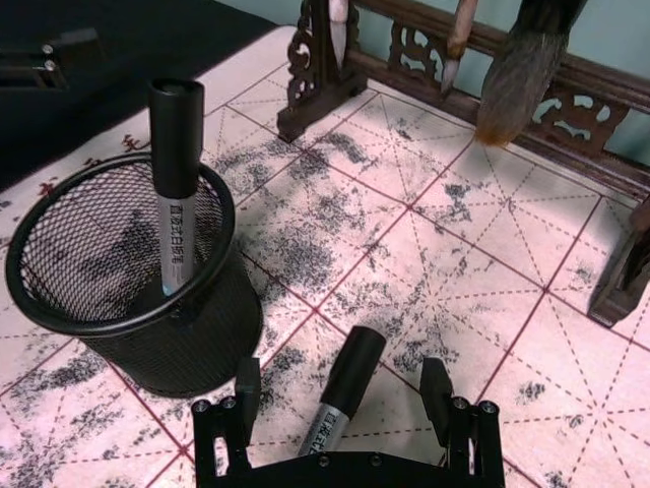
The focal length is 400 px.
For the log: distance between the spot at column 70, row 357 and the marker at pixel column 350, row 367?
16cm

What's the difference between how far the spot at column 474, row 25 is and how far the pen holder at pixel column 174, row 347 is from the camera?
5cm

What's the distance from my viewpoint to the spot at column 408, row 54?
25cm

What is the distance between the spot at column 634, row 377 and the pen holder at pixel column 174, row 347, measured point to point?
23cm

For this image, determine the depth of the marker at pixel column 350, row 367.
20cm

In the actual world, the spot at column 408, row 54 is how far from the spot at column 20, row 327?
29cm

